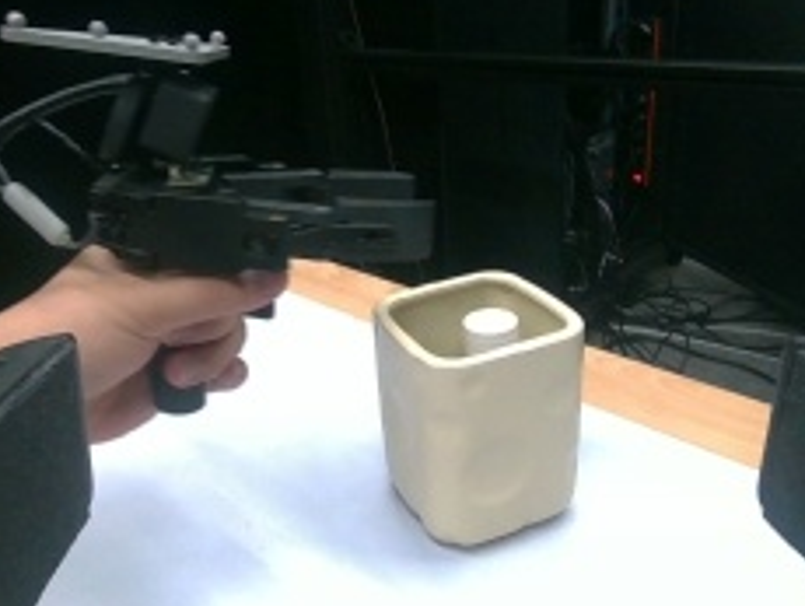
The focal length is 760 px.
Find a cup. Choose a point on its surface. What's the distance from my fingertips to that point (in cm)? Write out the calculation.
Where the fingertips would meet: at (399, 362), depth ≈ 11.2 cm
Cup: at (474, 425), depth ≈ 33.1 cm
Ahead = object depth - fingertip depth = 33.1 - 11.2 = 21.9 cm
Right of the fingertips ≈ 5.0 cm
Down from the fingertips ≈ 4.0 cm
Distance = √(ahead² + right² + down²) = √(21.9² + 5.0² + 4.0²) = 22.8 cm
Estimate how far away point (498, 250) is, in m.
1.698
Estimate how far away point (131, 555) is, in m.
0.386
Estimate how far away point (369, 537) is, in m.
0.383
